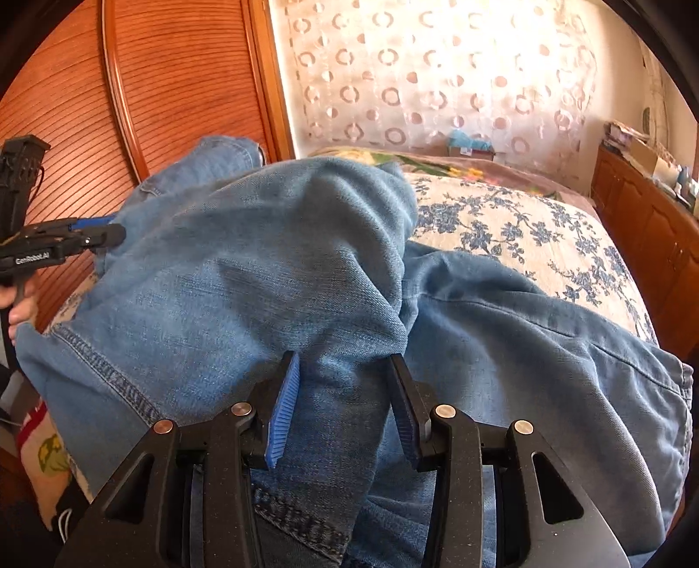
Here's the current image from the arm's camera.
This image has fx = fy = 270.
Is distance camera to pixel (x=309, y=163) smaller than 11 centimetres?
No.

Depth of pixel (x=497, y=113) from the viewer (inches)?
51.3 inches or so.

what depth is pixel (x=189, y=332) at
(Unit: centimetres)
Roughly 11.6 centimetres from the viewpoint.

